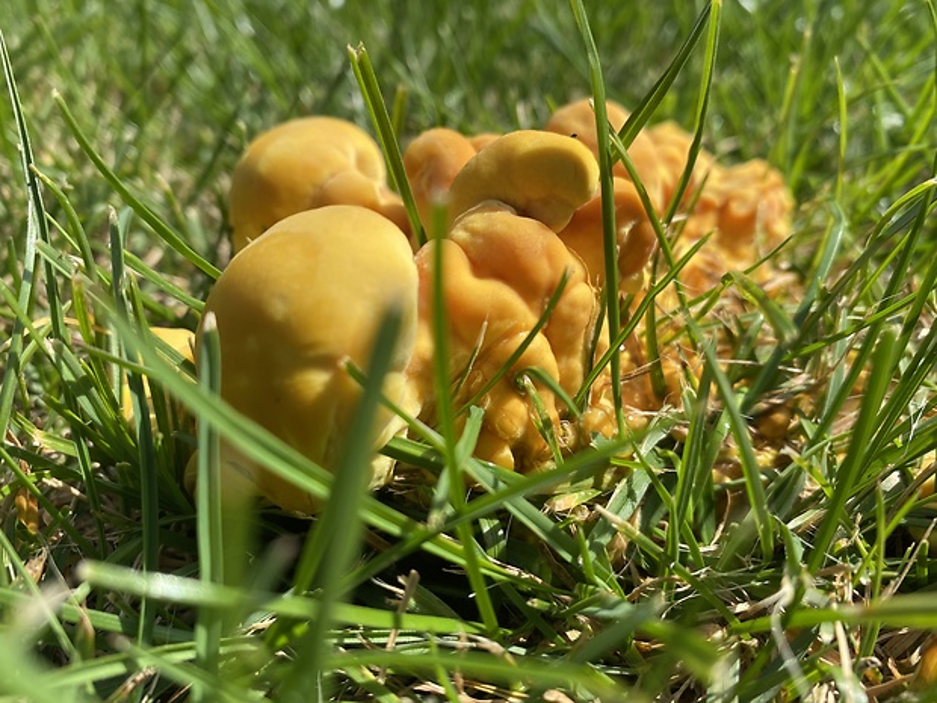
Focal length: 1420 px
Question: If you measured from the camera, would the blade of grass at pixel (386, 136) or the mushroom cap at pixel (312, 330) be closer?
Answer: mushroom cap

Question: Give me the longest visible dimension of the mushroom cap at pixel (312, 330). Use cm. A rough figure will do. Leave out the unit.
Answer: 5

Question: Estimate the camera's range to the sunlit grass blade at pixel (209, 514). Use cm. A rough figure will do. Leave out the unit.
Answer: 22

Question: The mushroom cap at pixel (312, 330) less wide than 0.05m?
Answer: yes

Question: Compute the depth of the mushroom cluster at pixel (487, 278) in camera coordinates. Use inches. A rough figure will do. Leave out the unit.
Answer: 10

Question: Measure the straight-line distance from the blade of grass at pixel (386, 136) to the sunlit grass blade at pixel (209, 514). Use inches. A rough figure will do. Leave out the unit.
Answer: 3

